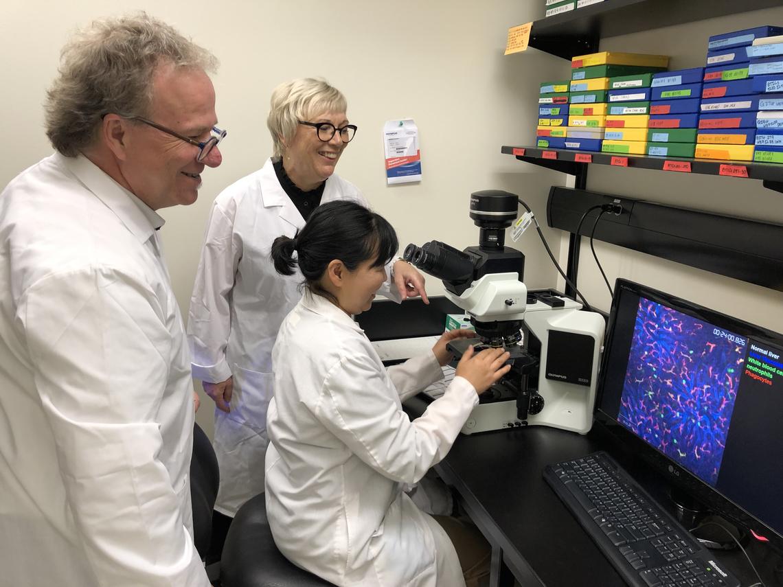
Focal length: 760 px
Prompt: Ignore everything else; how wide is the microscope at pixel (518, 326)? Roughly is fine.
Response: 0.3m

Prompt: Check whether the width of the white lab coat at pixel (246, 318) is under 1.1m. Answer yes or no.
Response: yes

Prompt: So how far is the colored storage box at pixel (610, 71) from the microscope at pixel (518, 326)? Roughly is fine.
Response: 0.7m

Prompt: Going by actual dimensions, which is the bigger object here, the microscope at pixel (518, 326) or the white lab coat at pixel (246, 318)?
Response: the white lab coat

